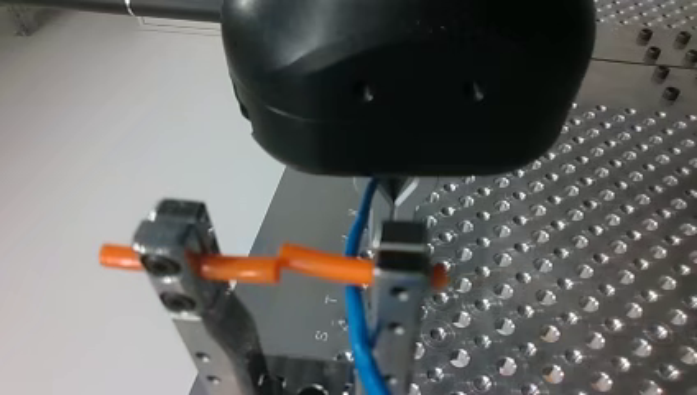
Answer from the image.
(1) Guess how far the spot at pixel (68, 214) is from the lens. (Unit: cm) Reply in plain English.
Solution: Around 123.9 centimeters.
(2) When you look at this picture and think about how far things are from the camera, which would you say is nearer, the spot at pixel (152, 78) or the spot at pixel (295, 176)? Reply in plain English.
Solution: The spot at pixel (295, 176) is nearer.
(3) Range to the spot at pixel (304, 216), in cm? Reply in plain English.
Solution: Roughly 28.5 centimeters.
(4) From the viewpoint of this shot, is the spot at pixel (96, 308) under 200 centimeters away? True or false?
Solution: True
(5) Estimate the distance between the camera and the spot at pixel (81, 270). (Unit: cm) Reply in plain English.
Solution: The camera is 112.1 centimeters from the spot at pixel (81, 270).
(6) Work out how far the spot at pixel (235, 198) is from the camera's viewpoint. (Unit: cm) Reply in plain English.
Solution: 128.9 centimeters or so.
